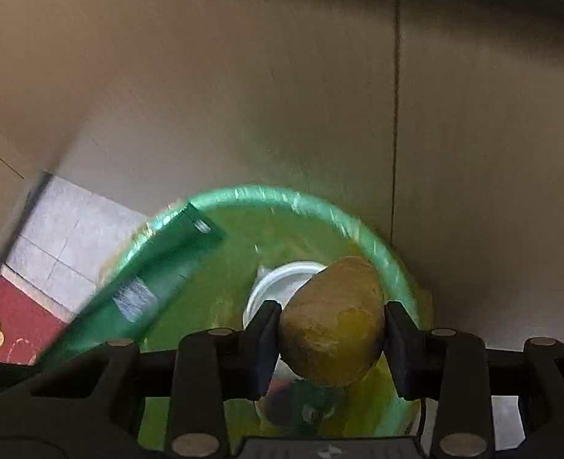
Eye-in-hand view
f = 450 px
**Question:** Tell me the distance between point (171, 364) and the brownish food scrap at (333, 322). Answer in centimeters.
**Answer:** 4.3 cm

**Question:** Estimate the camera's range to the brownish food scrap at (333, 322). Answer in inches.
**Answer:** 4.5 in

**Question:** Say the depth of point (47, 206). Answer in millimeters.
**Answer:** 1102 mm

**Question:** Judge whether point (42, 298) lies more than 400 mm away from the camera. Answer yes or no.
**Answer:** yes

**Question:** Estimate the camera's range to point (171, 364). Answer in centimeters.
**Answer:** 9.4 cm

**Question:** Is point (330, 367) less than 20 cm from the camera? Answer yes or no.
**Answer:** yes

